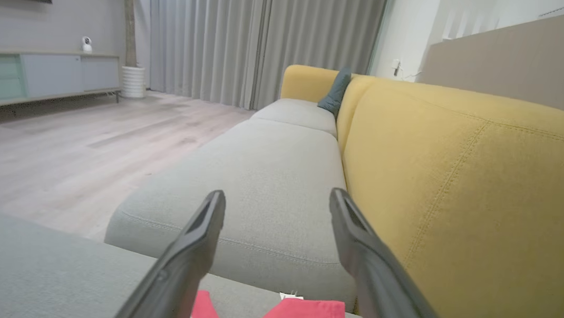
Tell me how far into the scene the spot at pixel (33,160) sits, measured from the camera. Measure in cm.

Around 134.9 cm.

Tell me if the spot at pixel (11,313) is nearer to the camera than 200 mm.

Nope.

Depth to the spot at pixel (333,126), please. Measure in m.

Around 1.733 m.

